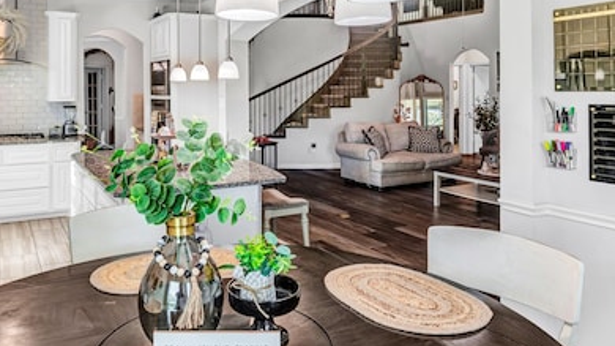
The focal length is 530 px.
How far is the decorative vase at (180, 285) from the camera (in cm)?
120.6
